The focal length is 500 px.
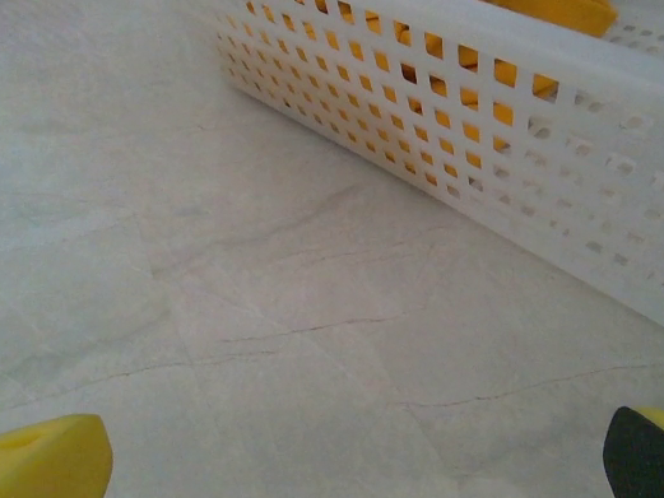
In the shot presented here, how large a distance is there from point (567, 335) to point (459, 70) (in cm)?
9.7

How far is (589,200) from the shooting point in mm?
144

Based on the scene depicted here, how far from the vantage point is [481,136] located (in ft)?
0.517

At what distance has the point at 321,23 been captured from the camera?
172 millimetres

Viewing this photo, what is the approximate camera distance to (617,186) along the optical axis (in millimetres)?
130

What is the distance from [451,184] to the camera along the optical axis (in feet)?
0.637

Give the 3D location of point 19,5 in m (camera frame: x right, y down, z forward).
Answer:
(-0.234, -0.183, 0.381)

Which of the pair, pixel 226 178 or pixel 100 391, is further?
pixel 226 178

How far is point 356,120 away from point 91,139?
0.150 metres

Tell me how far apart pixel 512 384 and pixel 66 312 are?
16.7 centimetres

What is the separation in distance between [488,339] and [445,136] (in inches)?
2.83

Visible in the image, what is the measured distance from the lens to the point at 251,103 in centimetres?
27.4

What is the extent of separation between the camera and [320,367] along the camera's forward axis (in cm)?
17.2

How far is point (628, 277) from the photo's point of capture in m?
0.163

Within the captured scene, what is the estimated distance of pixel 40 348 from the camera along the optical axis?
188 millimetres

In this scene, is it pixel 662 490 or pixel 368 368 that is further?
pixel 368 368

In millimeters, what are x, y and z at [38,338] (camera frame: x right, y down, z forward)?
(-110, 34, 191)

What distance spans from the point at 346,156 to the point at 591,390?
5.68 inches

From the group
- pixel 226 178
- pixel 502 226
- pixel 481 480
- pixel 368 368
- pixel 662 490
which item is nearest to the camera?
pixel 662 490

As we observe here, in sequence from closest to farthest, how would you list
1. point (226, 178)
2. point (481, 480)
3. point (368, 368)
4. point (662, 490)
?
point (662, 490) → point (481, 480) → point (368, 368) → point (226, 178)

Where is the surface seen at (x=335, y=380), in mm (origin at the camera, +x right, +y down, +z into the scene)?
(1, 44, 168)

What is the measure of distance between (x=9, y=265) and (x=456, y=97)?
19.4cm

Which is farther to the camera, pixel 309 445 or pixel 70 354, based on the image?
pixel 70 354
